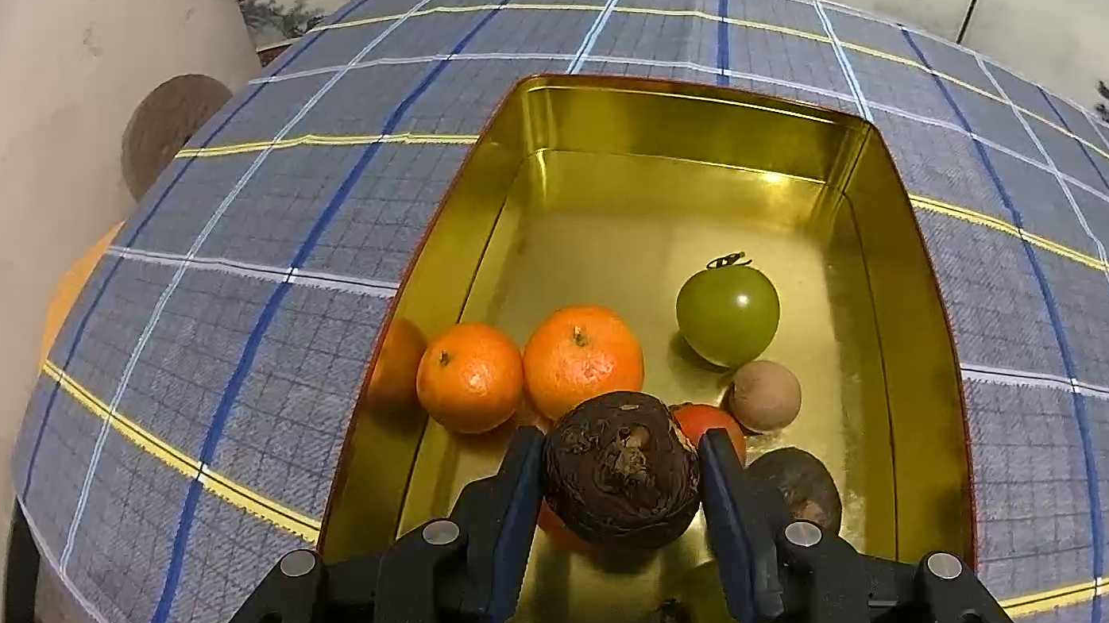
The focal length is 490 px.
Left or right: which direction should I push the green tomato located at column 725, row 307 to widen its gap from the photo's centre line?
right
Were the two exactly the same model, which would appear tinier in this gripper's view, the green tomato located at column 725, row 307 or the dark brown fruit located at column 619, row 464?
the green tomato
Pulling the green tomato located at column 725, row 307 toward the side edge of the photo it's farthest from: left or right?
left
Relative to the orange fruit located at column 584, row 353, does the dark brown fruit located at column 619, row 464 belong to the foreground or the background of the shot?
the foreground
